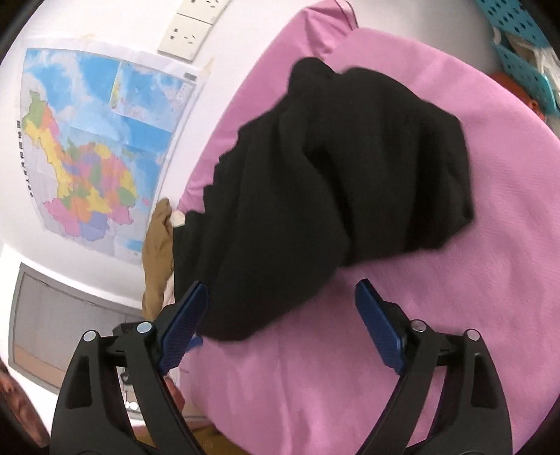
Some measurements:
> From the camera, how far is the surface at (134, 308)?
1309 millimetres
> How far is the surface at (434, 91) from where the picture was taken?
100 millimetres
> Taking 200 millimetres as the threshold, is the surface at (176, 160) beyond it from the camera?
Yes
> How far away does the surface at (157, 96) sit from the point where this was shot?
325 millimetres
